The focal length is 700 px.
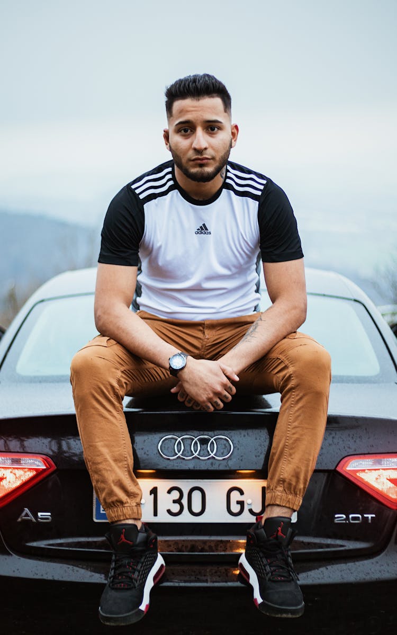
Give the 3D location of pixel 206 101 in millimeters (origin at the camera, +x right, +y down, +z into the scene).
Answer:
(29, -829, 2695)

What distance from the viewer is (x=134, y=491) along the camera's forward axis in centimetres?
204

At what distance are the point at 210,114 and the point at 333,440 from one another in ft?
4.40

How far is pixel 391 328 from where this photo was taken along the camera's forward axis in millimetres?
3406

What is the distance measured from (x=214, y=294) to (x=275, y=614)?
121 centimetres

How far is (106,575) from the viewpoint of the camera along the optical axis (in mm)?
2027

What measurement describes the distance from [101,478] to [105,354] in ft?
1.42

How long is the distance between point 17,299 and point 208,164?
22.3ft

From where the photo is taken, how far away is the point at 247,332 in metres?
2.50

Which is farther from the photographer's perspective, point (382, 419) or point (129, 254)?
point (129, 254)

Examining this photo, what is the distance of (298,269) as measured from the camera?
261cm

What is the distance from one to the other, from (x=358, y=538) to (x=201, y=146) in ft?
4.86

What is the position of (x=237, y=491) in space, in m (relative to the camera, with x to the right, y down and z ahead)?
(0.11, 0.51, 2.05)

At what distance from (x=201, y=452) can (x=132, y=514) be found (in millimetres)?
266

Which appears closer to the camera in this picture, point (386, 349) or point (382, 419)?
point (382, 419)

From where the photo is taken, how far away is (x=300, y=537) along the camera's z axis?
2.06 metres

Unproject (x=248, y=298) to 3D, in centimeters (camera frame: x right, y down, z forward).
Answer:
(20, -7, 276)

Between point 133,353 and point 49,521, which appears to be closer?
point 49,521

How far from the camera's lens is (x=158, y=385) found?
2482 millimetres

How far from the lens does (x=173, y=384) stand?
8.20 ft

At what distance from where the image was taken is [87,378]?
7.11 feet
